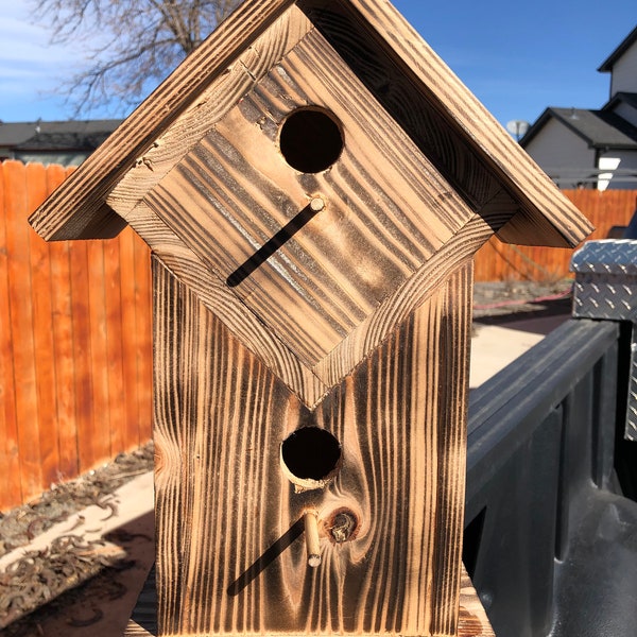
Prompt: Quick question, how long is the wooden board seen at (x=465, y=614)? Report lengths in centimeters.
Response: 20.5 cm

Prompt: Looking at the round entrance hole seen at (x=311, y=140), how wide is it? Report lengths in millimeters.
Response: 41 mm

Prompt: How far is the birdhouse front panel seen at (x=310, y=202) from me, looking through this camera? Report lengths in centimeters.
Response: 56.6 cm

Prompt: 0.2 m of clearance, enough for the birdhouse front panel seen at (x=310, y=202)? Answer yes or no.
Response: yes

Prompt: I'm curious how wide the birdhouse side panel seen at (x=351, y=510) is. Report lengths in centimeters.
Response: 17.3 cm

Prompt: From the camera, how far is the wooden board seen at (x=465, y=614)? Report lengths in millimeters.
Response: 610 mm

